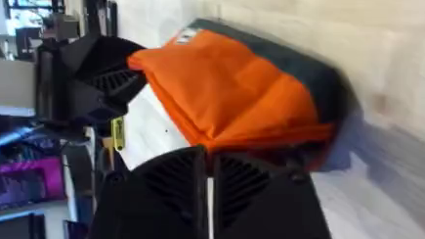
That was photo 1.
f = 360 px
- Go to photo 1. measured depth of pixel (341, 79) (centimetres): 23.0
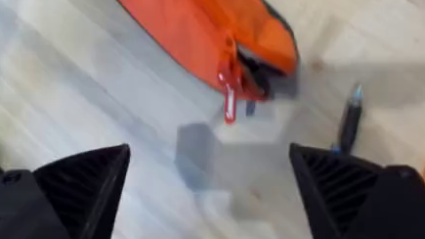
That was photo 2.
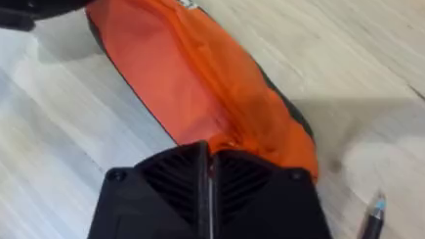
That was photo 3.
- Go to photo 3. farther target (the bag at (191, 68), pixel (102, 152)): pixel (102, 152)
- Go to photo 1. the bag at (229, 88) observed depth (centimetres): 23.5
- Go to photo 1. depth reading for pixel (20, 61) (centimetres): 36.6
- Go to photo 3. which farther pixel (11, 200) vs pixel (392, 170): pixel (11, 200)
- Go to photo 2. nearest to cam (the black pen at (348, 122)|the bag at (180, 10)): bag
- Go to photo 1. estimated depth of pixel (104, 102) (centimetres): 34.4
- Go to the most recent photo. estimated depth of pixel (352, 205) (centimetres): 29.2
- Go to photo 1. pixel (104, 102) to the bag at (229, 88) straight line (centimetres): 15.9
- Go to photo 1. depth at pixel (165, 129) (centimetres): 56.6
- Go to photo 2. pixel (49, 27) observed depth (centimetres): 36.4
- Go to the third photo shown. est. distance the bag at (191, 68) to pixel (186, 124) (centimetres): 4.3
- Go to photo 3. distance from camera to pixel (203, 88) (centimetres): 22.5
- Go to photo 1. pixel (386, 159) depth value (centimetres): 20.7
